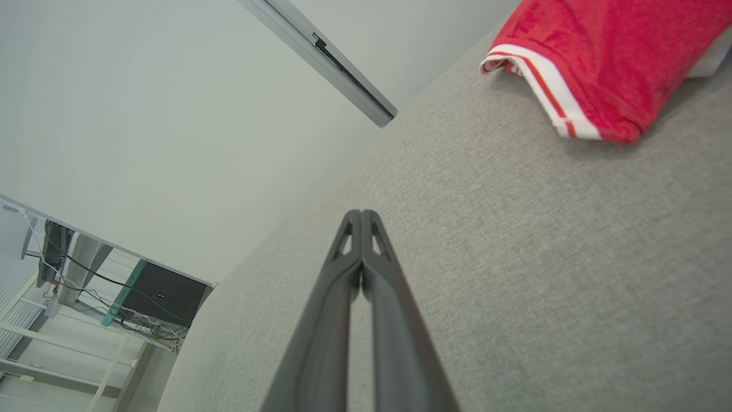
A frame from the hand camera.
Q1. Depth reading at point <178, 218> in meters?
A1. 0.924

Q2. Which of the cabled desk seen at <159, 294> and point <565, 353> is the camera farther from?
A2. cabled desk seen at <159, 294>

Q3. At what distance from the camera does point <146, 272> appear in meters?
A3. 1.628

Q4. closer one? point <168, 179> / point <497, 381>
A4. point <497, 381>

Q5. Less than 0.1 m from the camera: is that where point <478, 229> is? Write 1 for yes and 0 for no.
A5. 0

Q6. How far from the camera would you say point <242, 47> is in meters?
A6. 0.594

